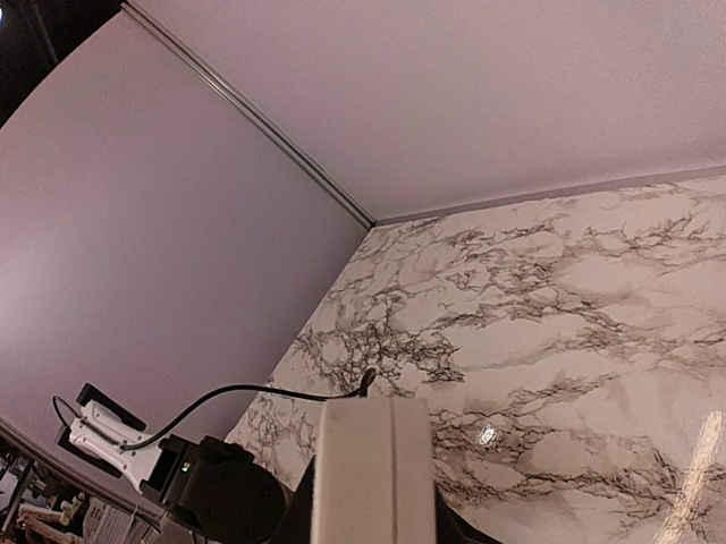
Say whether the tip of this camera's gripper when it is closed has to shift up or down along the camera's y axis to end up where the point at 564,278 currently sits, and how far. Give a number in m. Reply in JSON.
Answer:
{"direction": "up", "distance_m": 0.040}

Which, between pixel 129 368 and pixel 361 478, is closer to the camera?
pixel 361 478

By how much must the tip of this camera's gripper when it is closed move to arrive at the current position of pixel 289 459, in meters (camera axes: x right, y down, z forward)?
(-0.113, 0.278, 0.523)

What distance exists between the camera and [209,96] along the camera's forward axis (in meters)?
0.91

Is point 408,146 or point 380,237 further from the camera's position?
point 380,237

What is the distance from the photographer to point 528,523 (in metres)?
0.28

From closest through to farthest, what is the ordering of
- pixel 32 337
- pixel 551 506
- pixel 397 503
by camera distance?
pixel 397 503
pixel 551 506
pixel 32 337

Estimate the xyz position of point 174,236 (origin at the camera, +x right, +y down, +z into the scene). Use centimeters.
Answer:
(-42.9, -7.9, 86.5)

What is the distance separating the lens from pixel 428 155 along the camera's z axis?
728mm

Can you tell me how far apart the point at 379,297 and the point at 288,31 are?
0.55 metres

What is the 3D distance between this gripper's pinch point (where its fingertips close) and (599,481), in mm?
299

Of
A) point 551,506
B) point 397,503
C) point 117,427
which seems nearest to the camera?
point 397,503

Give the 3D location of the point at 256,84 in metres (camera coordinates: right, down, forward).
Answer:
(-0.235, -0.448, 0.857)

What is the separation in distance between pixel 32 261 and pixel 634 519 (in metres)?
1.11

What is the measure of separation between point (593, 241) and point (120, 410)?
667mm

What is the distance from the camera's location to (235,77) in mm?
880

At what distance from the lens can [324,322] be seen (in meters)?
0.87

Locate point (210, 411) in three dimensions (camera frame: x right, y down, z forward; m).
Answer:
(-0.360, 0.358, 0.894)

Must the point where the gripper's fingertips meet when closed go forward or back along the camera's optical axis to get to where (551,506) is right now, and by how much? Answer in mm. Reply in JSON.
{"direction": "forward", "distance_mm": 182}

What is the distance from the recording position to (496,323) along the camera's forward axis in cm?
48.8

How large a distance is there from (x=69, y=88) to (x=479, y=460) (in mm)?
1129

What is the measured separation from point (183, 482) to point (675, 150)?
2.157 feet

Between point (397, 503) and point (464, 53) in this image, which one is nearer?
point (397, 503)

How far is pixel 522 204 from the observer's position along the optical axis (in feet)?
1.99

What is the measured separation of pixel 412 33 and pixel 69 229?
2.709 ft

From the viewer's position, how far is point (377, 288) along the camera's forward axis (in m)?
0.80

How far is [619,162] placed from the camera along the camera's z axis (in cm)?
45.6
